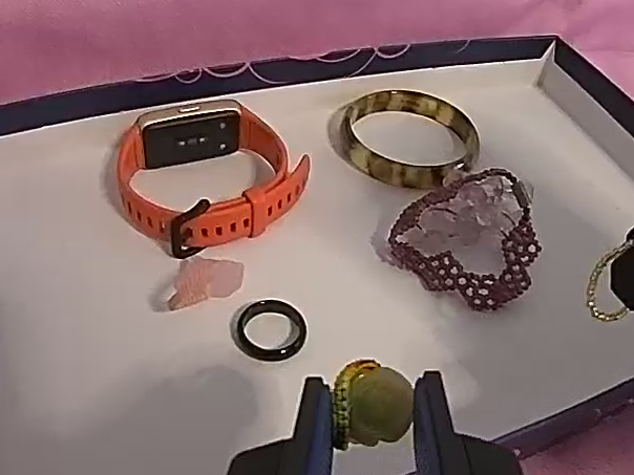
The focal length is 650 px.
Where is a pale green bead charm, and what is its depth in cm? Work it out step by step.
Location: (372, 409)
Endpoints: (372, 360), (372, 447)
Size in pixels = 447 - 360 = 87 px
Real size ≈ 1.8 cm
Distance = focal length · real size / size in pixels = 650 · 1.8 / 87 = 13.4 cm
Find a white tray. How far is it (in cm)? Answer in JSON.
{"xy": [49, 393], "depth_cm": 17.5}
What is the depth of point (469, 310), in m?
0.224
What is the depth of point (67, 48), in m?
0.298
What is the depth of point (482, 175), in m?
0.244
